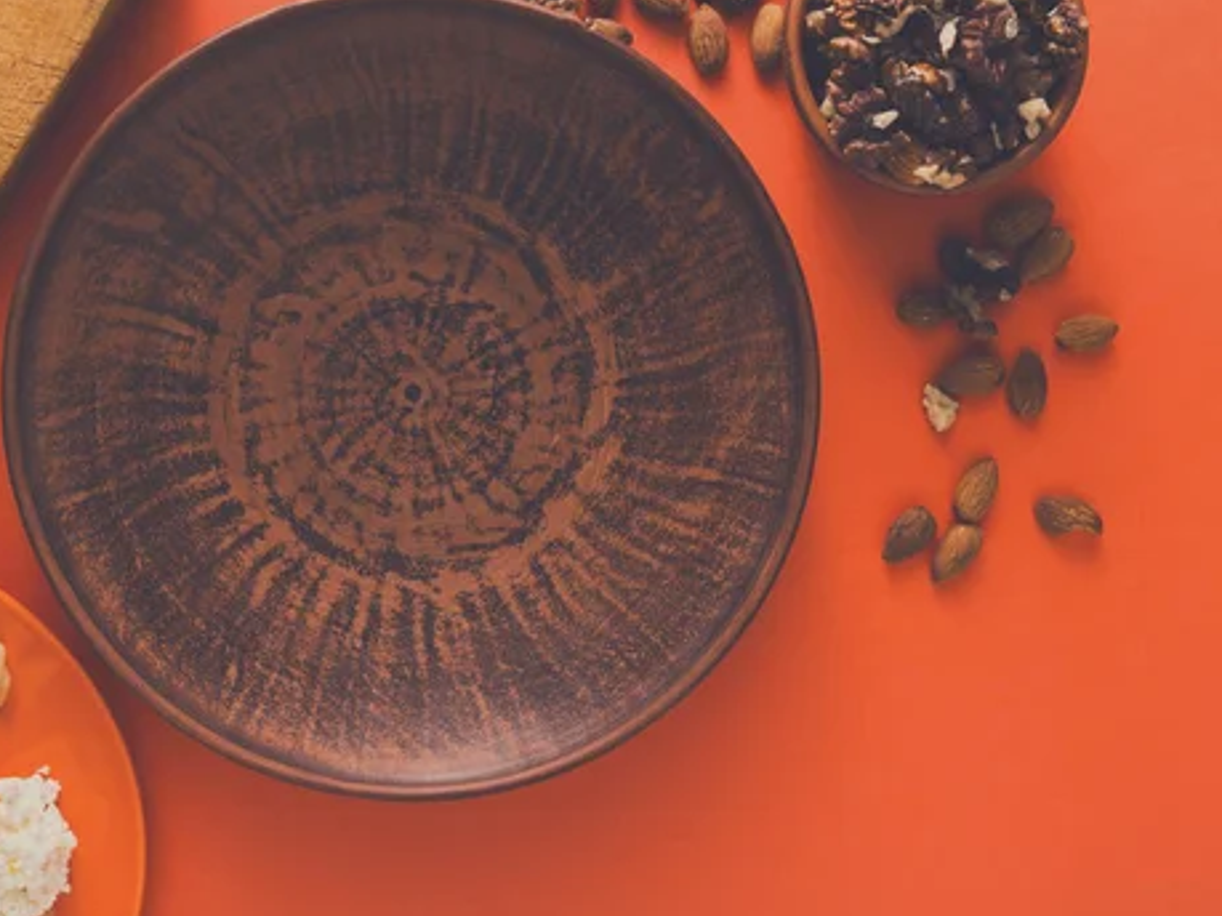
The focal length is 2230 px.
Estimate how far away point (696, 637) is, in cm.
75.8
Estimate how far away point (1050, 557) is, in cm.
79.7
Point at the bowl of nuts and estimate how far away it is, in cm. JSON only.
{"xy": [935, 43], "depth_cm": 72.6}
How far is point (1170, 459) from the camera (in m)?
0.796
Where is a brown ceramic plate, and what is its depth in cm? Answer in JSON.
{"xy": [413, 390], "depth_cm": 77.3}
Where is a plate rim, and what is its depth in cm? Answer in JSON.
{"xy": [768, 560], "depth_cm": 74.5}
